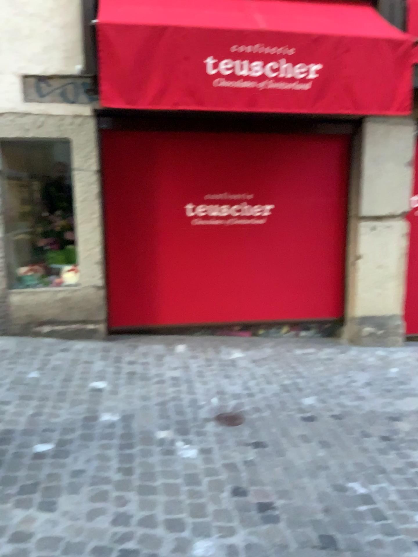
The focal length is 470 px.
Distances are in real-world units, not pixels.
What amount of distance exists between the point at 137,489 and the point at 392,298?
336 centimetres

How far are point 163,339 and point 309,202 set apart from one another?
1.95 m

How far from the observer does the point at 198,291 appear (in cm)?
452

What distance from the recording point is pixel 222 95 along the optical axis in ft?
11.0

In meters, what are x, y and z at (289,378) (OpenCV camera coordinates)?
(0.65, 0.84, 3.71)

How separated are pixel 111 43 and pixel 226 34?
2.74 feet

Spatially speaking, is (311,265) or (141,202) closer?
(141,202)

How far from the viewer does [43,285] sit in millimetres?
4137

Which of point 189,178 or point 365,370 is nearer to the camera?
point 365,370

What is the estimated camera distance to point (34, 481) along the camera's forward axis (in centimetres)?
218

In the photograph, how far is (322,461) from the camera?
2.55 metres

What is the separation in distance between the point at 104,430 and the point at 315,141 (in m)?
3.28

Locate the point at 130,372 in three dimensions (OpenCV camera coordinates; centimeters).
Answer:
(-59, 76, 356)

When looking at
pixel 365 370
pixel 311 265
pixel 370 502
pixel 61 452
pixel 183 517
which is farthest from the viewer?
pixel 311 265

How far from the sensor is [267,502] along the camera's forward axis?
85.0 inches

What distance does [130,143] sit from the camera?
4207 millimetres

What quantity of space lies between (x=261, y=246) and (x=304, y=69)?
1.69 m

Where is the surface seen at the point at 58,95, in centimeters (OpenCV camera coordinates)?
(-123, -145, 384)

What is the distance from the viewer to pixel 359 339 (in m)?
4.68

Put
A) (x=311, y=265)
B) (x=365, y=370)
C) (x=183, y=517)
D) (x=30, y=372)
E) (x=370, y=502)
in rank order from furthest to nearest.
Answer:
(x=311, y=265), (x=365, y=370), (x=30, y=372), (x=370, y=502), (x=183, y=517)

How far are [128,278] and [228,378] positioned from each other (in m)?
1.40

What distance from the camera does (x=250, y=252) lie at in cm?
456
